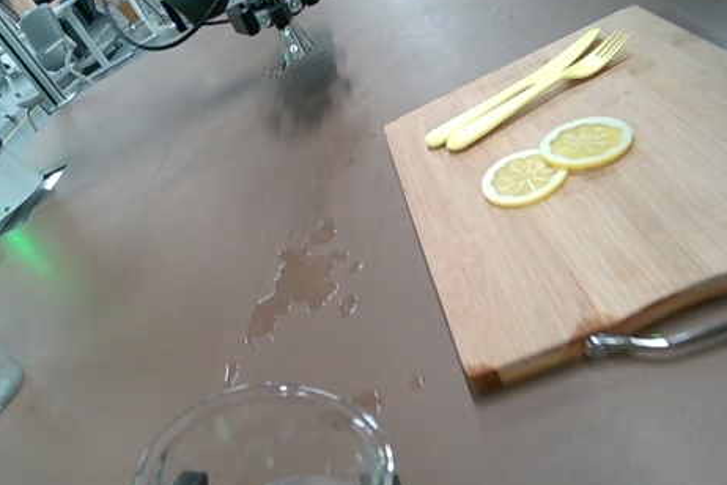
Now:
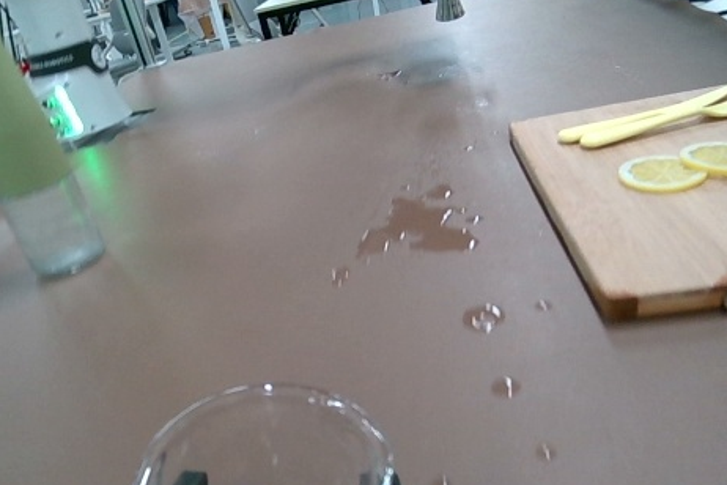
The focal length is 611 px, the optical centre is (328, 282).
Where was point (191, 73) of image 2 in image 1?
[97, 106]
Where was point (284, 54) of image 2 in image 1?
[182, 58]
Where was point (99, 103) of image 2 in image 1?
[5, 182]
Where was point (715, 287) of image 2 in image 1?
[571, 340]
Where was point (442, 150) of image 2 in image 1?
[327, 170]
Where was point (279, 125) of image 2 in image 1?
[177, 164]
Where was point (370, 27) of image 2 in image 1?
hidden
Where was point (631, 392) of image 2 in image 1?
out of view
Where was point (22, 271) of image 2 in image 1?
out of view
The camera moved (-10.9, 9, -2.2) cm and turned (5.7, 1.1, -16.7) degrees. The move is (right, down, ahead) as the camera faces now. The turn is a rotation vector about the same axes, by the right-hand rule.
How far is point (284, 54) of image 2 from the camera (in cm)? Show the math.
In image 1: (182, 58)
Lens distortion: small
With the camera's turn undone = (182, 58) rotated by (-5.7, -1.1, 16.7) degrees = (235, 91)
Shift in x = 235 - 284 = -49 px
Pixels from centre = 235 - 328 = -93 px
Depth = (focal length · move right - pixels from centre · move ahead) / shift = (611 · (-10.9) - (-93) · (-2.2)) / (-49) = (-6659.9 - 204.6) / (-49) = -6864.5 / (-49) = 140.1 cm
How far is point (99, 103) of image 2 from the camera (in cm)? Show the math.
In image 1: (5, 182)
Lens distortion: small
With the camera's turn undone = (5, 182) rotated by (-5.7, -1.1, 16.7) degrees = (30, 153)
Shift in x = 30 - 99 = -69 px
Pixels from centre = 30 - 328 = -298 px
Depth = (focal length · move right - pixels from centre · move ahead) / shift = (611 · (-10.9) - (-298) · (-2.2)) / (-69) = (-6659.9 - 655.6) / (-69) = -7315.5 / (-69) = 106.0 cm
